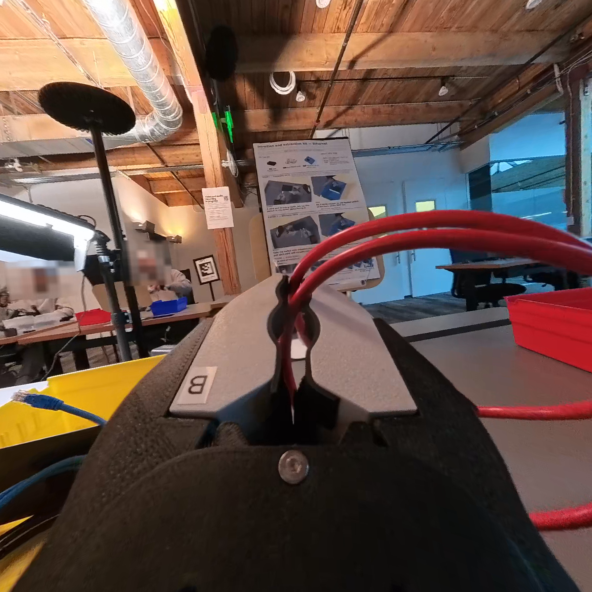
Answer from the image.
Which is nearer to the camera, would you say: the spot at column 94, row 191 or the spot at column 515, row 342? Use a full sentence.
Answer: From the camera's viewpoint, the closer of the spot at column 94, row 191 and the spot at column 515, row 342 is the spot at column 515, row 342.
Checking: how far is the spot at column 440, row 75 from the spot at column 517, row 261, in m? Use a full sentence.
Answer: The spot at column 517, row 261 lies at a distance from the spot at column 440, row 75 of about 3.36 m.
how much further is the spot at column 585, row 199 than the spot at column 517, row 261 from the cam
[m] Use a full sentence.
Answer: The distance from the camera to the spot at column 585, row 199 exceeds that to the spot at column 517, row 261 by 1.28 m.
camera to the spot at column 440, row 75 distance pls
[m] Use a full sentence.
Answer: The distance between the lens and the spot at column 440, row 75 is 3.65 m.
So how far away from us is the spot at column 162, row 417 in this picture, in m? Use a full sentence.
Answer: The distance between the lens and the spot at column 162, row 417 is 0.06 m.
